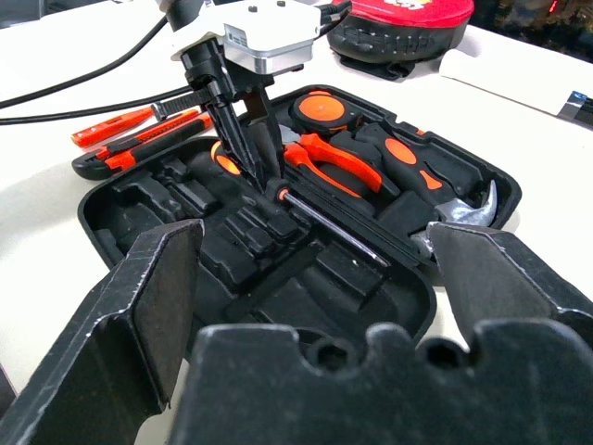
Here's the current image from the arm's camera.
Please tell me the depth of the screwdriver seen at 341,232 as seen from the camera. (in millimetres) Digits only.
262
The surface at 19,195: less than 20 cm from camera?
No
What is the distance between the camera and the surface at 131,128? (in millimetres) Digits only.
383
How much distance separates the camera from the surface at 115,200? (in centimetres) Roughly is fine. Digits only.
29
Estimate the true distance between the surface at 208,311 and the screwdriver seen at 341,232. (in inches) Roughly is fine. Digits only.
4
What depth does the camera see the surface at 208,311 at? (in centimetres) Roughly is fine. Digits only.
23
